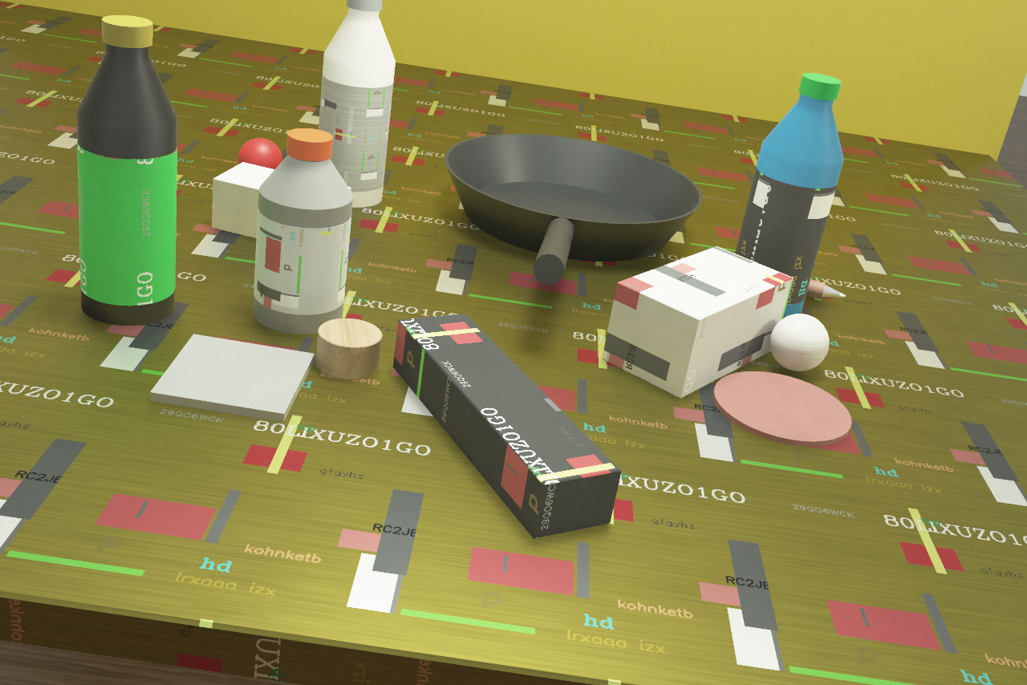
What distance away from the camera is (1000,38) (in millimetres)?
1487

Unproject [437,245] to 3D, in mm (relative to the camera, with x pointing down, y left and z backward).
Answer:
(-82, 65, -989)

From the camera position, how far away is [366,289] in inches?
34.99

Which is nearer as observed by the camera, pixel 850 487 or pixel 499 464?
pixel 499 464

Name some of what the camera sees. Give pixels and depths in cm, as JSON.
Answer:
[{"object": "ball", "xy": [260, 153], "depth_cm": 103.9}, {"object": "bottle", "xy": [127, 182], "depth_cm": 73.8}]

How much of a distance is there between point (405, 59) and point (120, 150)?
33.68 inches

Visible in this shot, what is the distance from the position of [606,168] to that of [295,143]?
47.0 cm

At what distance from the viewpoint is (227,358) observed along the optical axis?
0.75 m

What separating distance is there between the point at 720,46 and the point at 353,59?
680 millimetres

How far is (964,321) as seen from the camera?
100.8 cm

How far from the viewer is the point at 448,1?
59.13 inches

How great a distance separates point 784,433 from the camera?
77.2 cm

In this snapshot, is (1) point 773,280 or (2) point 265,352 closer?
(2) point 265,352

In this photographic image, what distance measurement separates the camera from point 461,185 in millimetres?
1014

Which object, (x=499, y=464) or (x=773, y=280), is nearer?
(x=499, y=464)

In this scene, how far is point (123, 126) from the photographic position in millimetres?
722

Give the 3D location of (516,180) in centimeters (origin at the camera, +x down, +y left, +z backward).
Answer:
(-16.2, -0.3, -115.8)

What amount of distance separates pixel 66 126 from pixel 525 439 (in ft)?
2.29
